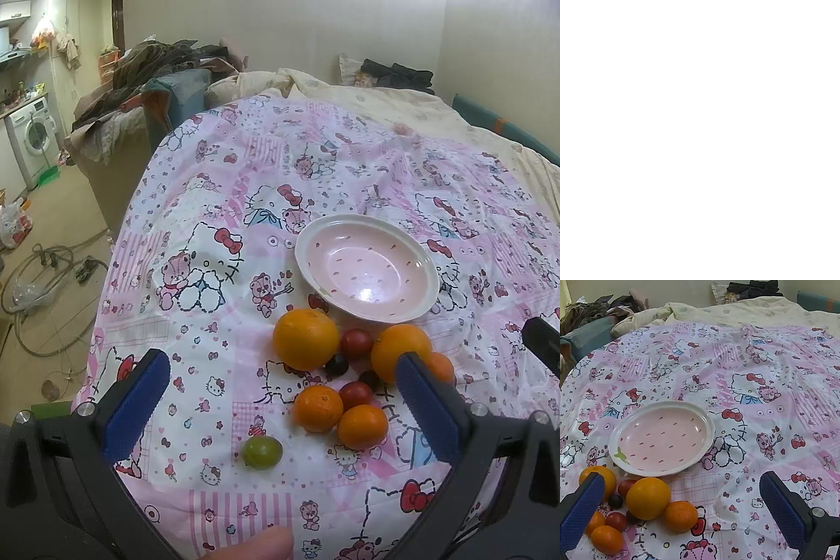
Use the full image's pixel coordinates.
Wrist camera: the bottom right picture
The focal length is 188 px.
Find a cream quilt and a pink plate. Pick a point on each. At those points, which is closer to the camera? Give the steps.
Cream quilt: at (750, 309), depth ≈ 106.0 cm
Pink plate: at (663, 437), depth ≈ 36.8 cm
Comparison: 36.8 < 106.0
Closer to the camera: pink plate
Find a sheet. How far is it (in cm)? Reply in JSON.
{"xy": [781, 406], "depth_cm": 34.4}
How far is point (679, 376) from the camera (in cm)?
51.1
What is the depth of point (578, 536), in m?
0.07
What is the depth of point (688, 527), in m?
0.20
